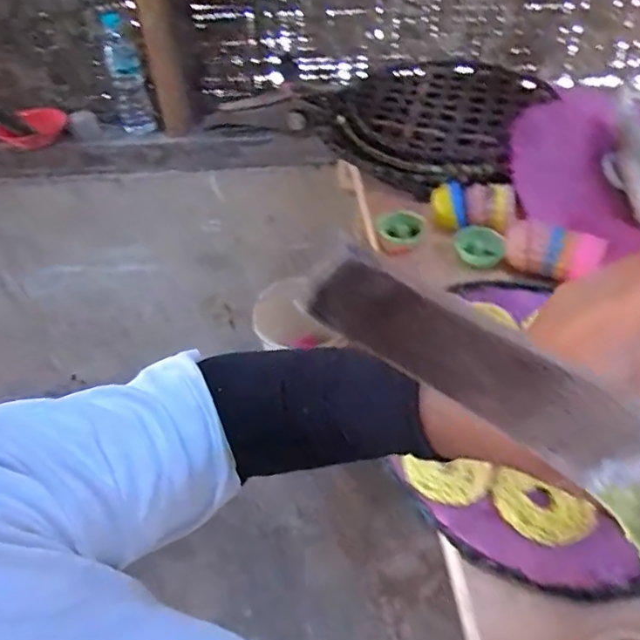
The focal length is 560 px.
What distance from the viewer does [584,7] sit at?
3.621 feet

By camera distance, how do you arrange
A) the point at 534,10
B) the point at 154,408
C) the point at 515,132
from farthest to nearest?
the point at 534,10 → the point at 515,132 → the point at 154,408

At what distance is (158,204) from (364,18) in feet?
1.971

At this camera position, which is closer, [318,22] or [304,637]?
[318,22]

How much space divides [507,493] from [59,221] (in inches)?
48.23

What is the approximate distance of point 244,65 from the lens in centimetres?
121.3

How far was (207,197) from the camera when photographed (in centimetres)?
126.6

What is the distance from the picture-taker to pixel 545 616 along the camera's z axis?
44.9 centimetres

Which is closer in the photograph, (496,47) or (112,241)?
(496,47)

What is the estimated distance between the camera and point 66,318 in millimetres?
1449

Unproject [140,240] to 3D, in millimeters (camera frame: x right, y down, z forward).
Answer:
(-438, -195, 1348)

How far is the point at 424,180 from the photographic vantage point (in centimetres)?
83.1

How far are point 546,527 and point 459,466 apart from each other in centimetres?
8.7

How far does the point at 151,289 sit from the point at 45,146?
401 mm

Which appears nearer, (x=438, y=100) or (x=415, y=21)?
(x=438, y=100)

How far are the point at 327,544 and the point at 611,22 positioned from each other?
51.90 inches

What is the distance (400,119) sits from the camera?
2.974 ft

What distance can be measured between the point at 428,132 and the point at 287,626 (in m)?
1.093

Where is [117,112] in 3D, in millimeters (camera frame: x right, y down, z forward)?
(-478, -491, 1297)

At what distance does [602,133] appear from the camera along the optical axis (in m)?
0.835

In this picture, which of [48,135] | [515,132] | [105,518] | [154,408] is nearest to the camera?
[105,518]

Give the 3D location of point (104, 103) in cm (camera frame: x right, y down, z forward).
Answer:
(-50.8, -51.0, 129.4)

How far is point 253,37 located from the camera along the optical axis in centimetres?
117.7
